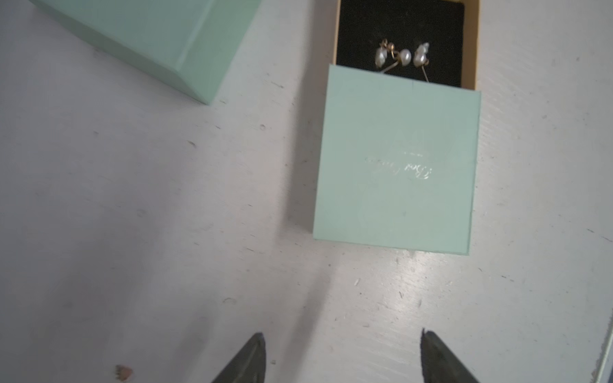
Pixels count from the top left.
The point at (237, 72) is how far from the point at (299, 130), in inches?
2.2 inches
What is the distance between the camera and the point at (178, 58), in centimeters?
12.0 centimeters
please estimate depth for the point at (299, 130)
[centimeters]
16.1 centimeters
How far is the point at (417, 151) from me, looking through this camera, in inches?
5.1 inches
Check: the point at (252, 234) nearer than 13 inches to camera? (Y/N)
Y
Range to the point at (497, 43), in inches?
6.6 inches
